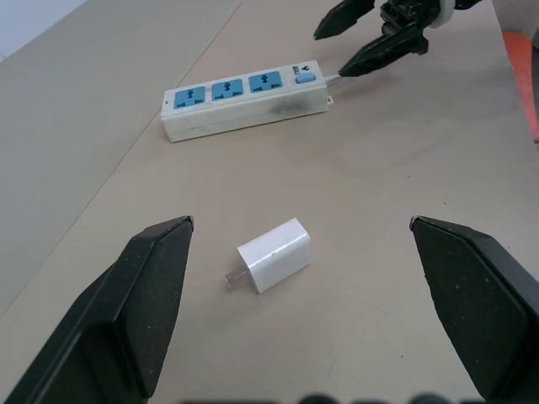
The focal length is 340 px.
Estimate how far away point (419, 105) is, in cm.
33.5
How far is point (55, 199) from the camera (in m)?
0.337
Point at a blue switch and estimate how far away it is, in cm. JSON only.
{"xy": [304, 77], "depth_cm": 33.6}
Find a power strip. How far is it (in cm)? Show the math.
Position in the image: (283, 93)
Edges: (162, 117), (325, 84)
Size in pixels = sqrt((325 - 162)**2 + (117 - 84)**2) = 166 px
True size ~ 16.9 cm
Distance = focal length * true size / size in pixels = 340 * 16.9 / 166 = 34.6 cm
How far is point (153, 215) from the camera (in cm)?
29.5
